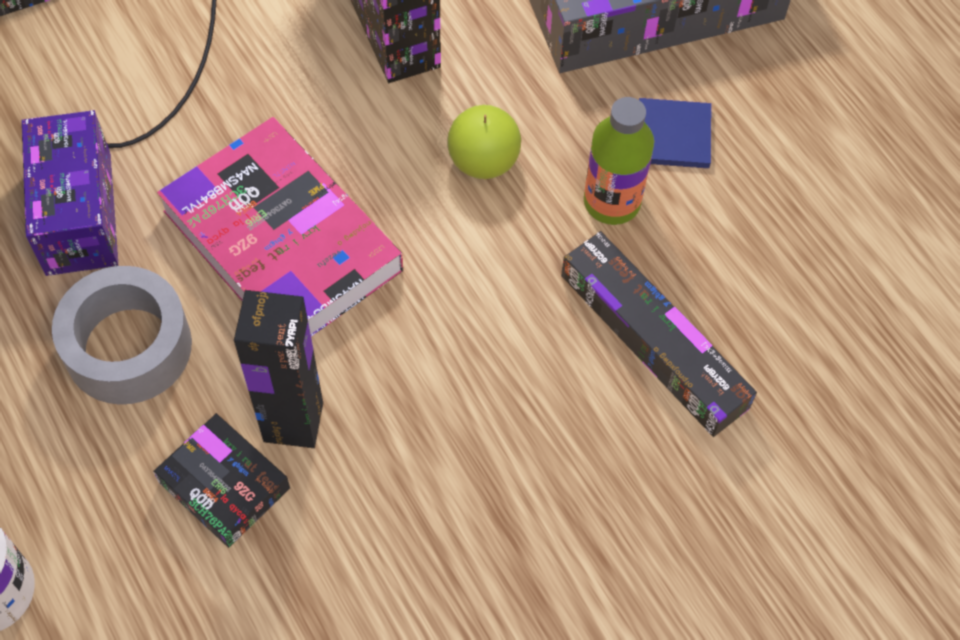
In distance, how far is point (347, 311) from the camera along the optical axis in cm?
133.1

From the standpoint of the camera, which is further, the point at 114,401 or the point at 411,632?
the point at 114,401

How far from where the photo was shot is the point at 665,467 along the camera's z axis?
1.27m

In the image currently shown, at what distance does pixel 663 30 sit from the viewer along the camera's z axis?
1.45 meters

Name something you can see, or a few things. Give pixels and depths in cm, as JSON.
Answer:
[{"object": "bottle", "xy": [619, 163], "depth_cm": 128.9}, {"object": "book", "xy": [281, 225], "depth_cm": 133.3}]

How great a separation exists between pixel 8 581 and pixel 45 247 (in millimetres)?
313

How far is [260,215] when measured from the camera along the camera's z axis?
4.387ft

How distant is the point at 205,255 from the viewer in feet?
4.43

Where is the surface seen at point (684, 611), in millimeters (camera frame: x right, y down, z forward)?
(169, 240, 1208)

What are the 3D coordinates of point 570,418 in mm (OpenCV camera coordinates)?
(79, 86, 1286)

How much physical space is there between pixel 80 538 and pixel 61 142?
1.179ft

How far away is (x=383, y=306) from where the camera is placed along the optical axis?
133.4 cm

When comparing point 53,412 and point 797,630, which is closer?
point 797,630

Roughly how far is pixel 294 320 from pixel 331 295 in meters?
0.20

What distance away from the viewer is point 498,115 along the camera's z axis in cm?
135.9

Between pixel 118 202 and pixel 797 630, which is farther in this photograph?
pixel 118 202

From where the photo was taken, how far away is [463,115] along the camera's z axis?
1364 mm

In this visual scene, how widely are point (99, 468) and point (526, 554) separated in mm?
373
